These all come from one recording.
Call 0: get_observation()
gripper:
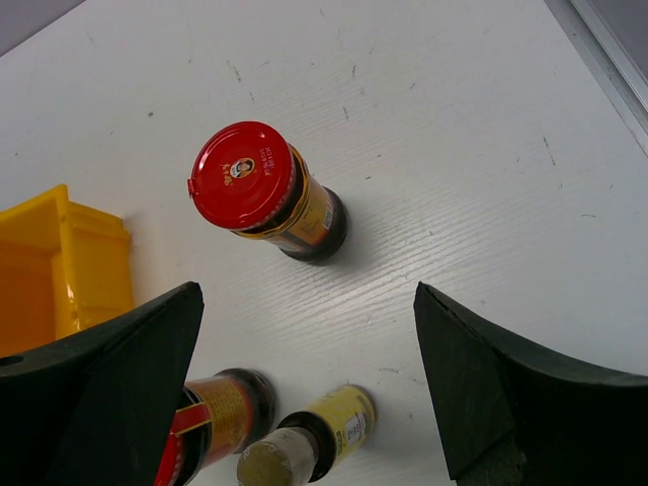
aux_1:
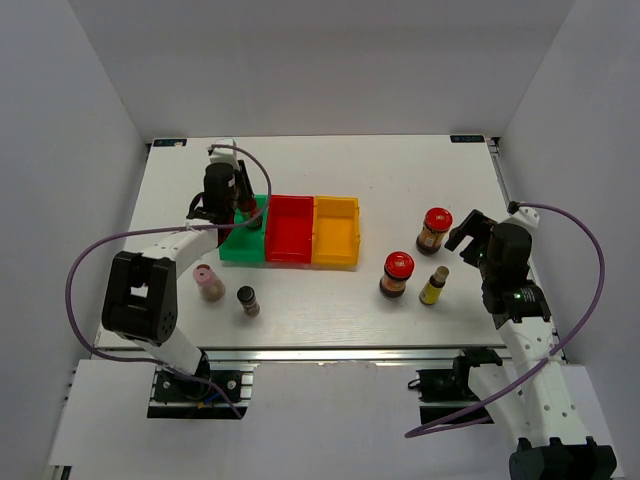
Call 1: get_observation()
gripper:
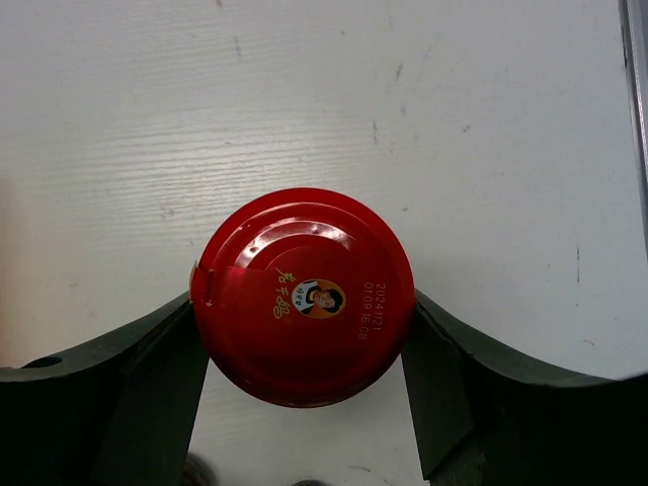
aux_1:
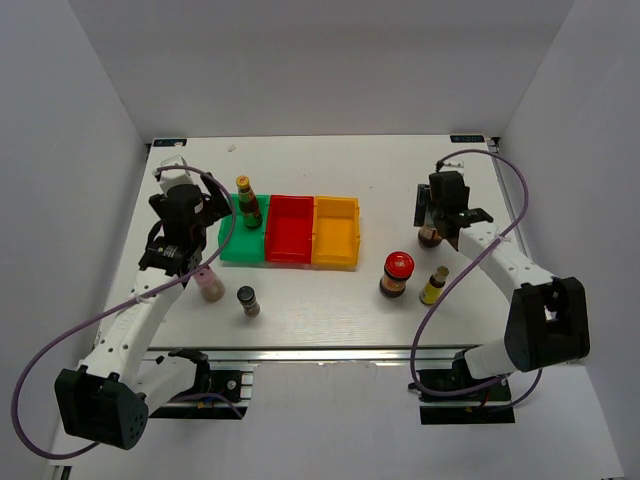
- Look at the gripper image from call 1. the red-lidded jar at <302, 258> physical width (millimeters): 66
